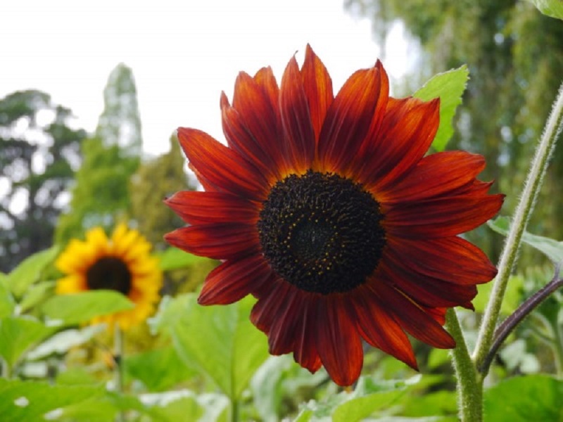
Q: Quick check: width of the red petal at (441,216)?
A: 1.9 centimetres, roughly.
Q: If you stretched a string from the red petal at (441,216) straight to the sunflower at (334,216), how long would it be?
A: ~6.1 centimetres
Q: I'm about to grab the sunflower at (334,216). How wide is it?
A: 14.4 centimetres
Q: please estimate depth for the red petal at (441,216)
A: 50.1 centimetres from the camera.
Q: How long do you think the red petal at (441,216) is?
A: My estimate is 5.7 centimetres.
